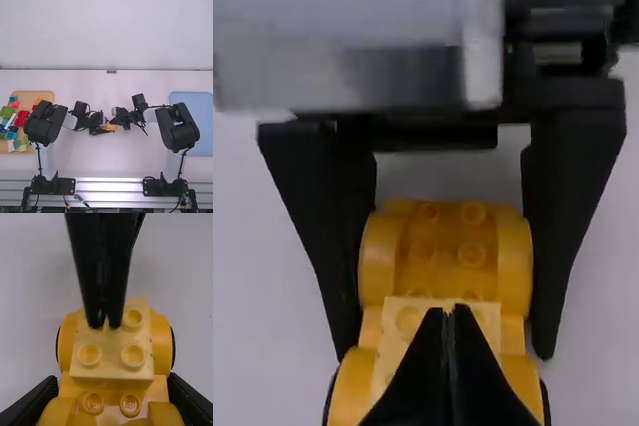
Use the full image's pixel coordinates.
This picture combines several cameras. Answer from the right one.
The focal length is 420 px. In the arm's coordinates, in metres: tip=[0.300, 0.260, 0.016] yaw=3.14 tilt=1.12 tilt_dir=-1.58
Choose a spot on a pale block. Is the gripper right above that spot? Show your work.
Pale block: pixel (395, 325)
Where the gripper would land: (451, 382)
Error right in the picture ≈ -0.015 m
Error up in the picture ≈ 0.006 m
Picture right, in the arm's axes = (cos(yaw), sin(yaw)) = (cos(3.14), sin(3.14)) = (-1.000, 0.002)
Picture up, in the arm's axes = (-sin(yaw), cos(yaw)) = (-0.002, -1.000)
Move = error right × picture right + error up × picture up = -0.015 × (-1.000, 0.002) + 0.006 × (-0.002, -1.000) = (0.015, -0.006) m
New position = tip + move = (0.300, 0.260) + (0.015, -0.006) = (0.315, 0.254) m
Distance to move = √(0.015² + (-0.006)²) = 0.016 m
Lined up (within 0.02 m)? 0.016 < 0.02, so yes
